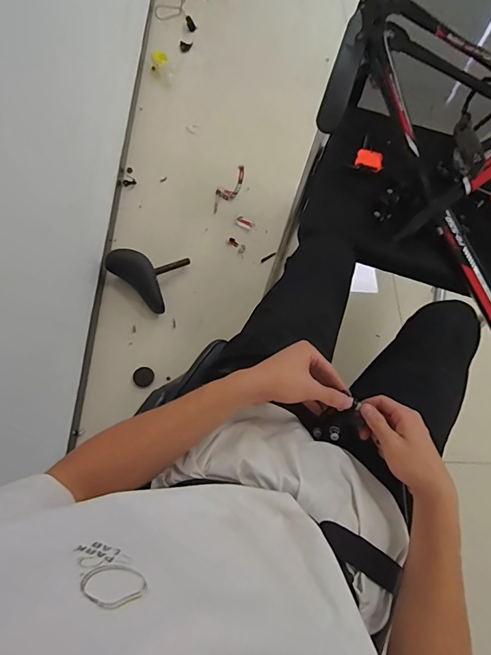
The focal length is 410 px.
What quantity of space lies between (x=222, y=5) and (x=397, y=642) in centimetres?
236.5

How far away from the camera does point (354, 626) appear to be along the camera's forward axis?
1.127 ft

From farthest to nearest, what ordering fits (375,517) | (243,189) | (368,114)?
(243,189) → (368,114) → (375,517)

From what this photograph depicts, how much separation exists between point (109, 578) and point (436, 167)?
3.186 feet

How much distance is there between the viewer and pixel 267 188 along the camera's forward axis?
1421 mm

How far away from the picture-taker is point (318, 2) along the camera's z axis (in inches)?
74.37

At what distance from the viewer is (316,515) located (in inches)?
16.47

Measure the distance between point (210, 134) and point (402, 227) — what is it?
101.9cm

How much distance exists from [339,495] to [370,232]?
0.544m

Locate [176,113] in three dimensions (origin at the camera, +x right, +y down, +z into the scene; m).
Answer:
(-0.267, -0.831, 1.576)

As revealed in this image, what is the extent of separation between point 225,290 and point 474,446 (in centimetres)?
83.8

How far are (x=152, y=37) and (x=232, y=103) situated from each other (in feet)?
1.553

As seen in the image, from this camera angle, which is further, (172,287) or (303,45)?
(303,45)

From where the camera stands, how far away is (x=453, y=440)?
1151mm

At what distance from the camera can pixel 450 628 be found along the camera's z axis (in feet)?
1.255

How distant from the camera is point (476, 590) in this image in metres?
1.024

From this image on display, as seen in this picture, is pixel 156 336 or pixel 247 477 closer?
pixel 247 477

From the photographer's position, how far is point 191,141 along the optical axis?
5.007 ft

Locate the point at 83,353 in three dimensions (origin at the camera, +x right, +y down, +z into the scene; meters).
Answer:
(-0.420, 0.067, 1.052)

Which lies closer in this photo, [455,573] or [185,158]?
[455,573]

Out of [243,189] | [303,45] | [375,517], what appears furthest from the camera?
[303,45]

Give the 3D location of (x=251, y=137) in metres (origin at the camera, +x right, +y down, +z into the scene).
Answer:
(0.025, -0.723, 1.544)

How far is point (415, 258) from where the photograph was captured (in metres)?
0.805
